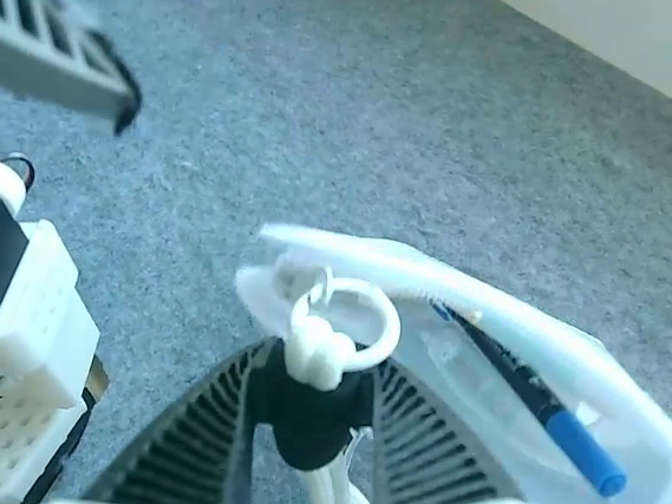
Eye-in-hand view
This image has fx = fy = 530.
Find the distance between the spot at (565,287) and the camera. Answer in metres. Its depth is about 0.328 metres.
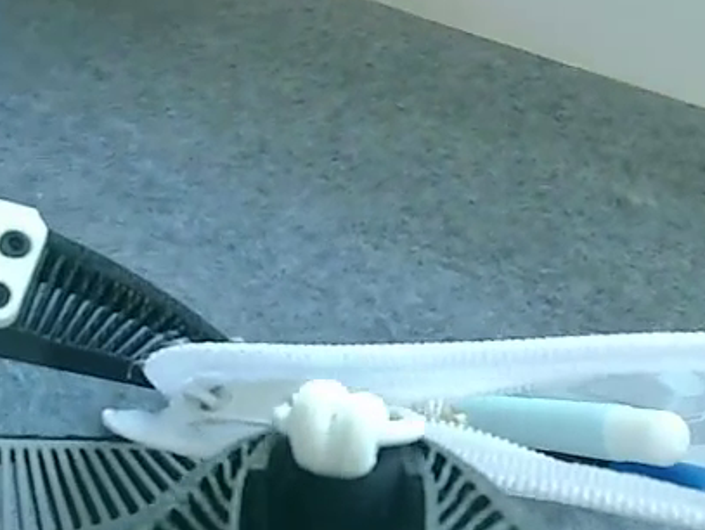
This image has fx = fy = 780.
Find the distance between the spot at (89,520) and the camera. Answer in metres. Its depth is about 0.144 metres.
